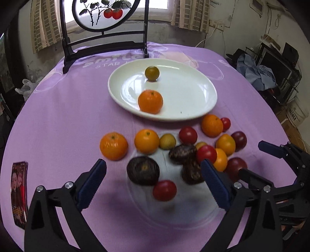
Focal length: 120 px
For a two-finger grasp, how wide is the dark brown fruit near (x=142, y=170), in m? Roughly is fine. 0.04
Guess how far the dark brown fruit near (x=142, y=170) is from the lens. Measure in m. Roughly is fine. 0.15
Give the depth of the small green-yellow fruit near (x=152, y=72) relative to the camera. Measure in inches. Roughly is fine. 11
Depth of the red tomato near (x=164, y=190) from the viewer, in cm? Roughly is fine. 13
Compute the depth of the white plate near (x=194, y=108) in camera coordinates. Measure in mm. 242
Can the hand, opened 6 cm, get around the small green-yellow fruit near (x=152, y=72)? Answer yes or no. yes
